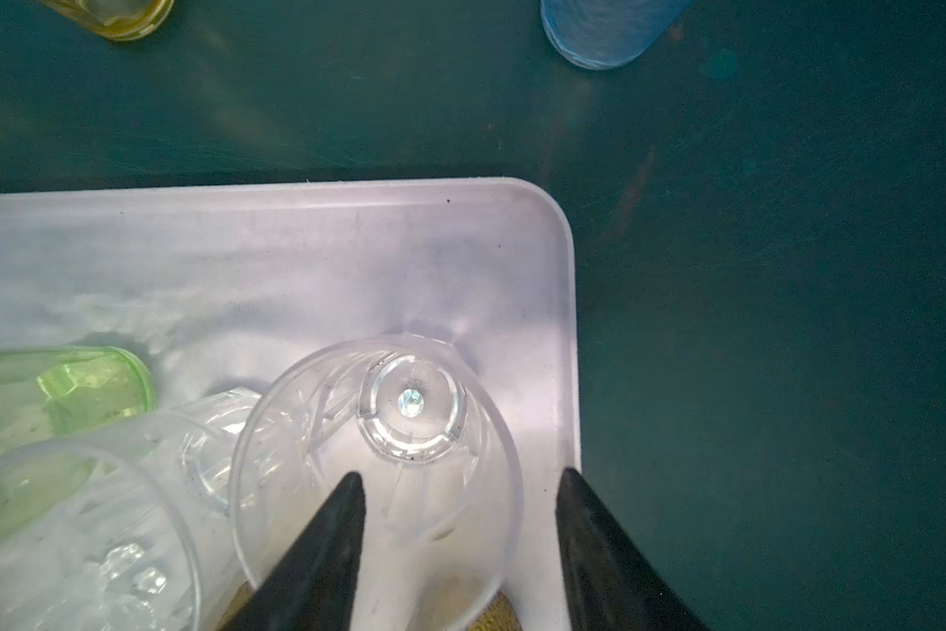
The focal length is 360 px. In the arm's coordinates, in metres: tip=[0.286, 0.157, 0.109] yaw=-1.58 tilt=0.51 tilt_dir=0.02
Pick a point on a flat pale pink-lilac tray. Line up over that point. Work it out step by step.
Flat pale pink-lilac tray: at (272, 237)
Going straight down, the gripper lands at: (456, 407)
Gap right in the image ~ -0.099 m
Gap up in the image ~ 0.083 m
Image right, in the arm's axes = (cos(yaw), sin(yaw)) = (cos(-1.58), sin(-1.58)) = (-0.009, -1.000)
Image up, in the arm's axes = (-sin(yaw), cos(yaw)) = (1.000, -0.009)
Move = gap right * image right + gap up * image up = -0.099 * (-0.009, -1.000) + 0.083 * (1.000, -0.009) = (0.084, 0.098) m
Goal = tip + move = (0.286, 0.157) + (0.084, 0.098) = (0.370, 0.255) m
Length of the move = sqrt(0.084**2 + 0.098**2) = 0.129 m
Lined up before moving (within 0.02 m)? 0.129 >= 0.02, so no
